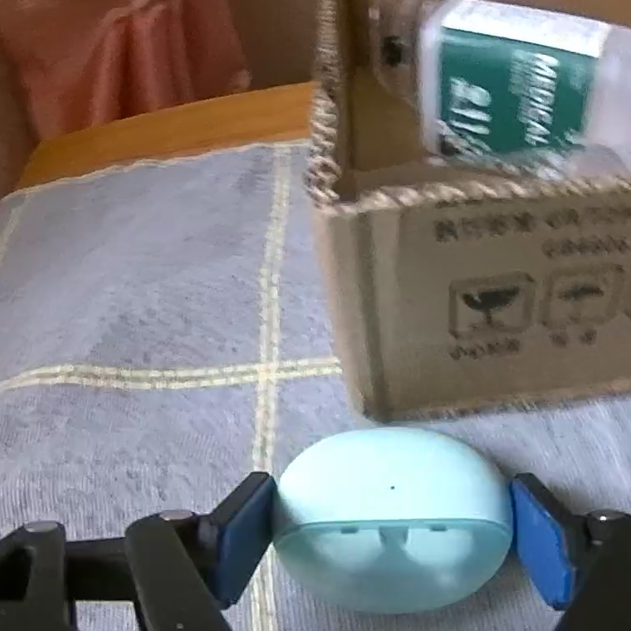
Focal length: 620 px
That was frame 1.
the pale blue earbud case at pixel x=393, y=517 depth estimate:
13.1 cm
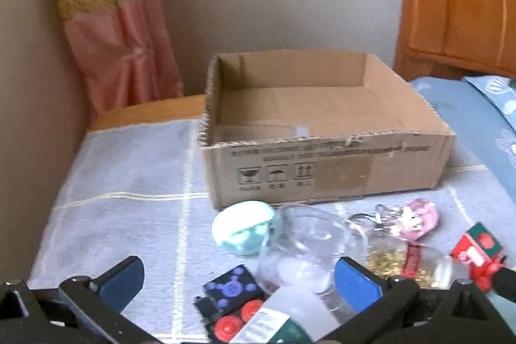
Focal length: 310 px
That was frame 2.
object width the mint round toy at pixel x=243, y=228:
5.0 cm
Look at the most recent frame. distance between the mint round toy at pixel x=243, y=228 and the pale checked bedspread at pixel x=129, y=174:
16.3 cm
